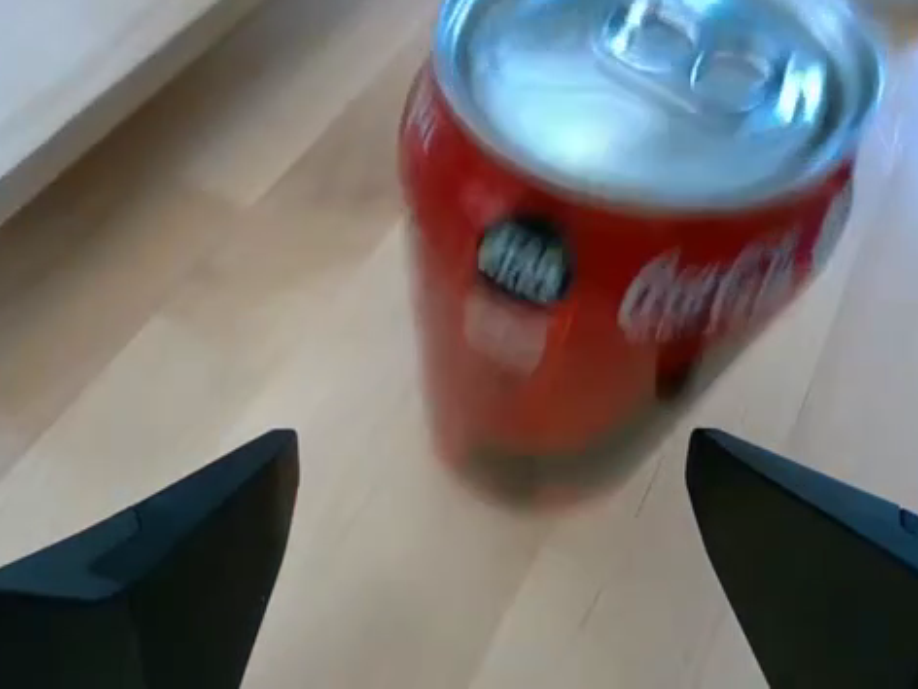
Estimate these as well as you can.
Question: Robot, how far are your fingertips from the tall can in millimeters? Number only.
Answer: 58

